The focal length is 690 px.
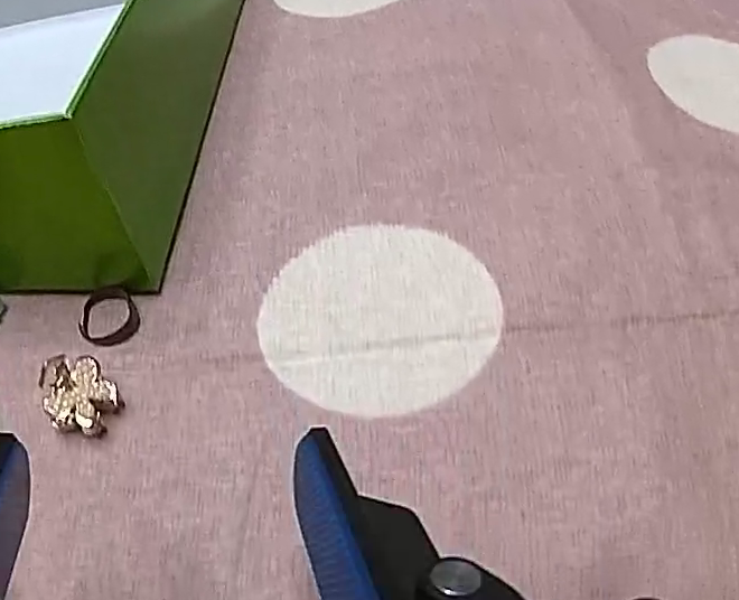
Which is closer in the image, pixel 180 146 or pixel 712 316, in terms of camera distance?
pixel 712 316

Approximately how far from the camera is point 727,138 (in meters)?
0.239

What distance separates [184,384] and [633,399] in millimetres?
129

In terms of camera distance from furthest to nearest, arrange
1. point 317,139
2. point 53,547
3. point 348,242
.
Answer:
point 317,139 → point 348,242 → point 53,547

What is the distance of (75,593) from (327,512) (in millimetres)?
98

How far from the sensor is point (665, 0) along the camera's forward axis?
299mm

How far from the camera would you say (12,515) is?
0.096 meters

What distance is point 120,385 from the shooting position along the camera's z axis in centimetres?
19.5

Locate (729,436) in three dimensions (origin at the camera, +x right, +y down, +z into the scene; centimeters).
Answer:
(10.3, 3.7, 17.2)

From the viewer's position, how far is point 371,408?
187mm

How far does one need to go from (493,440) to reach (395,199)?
0.301ft

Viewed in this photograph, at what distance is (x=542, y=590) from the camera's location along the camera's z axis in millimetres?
153

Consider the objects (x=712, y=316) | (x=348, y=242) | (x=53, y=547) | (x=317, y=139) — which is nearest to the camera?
(x=53, y=547)

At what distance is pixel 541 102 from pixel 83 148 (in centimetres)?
17.4

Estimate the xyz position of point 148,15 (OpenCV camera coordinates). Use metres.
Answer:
(-0.068, -0.094, 0.203)

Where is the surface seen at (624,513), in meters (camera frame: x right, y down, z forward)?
(0.068, 0.053, 0.163)

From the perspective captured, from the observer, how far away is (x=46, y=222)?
0.612ft

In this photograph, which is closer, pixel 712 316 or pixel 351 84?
pixel 712 316

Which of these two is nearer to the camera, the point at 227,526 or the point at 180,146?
the point at 227,526

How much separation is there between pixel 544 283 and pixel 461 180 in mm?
50

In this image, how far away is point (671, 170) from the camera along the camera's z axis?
231mm

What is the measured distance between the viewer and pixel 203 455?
180 mm

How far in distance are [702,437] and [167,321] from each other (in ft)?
0.538
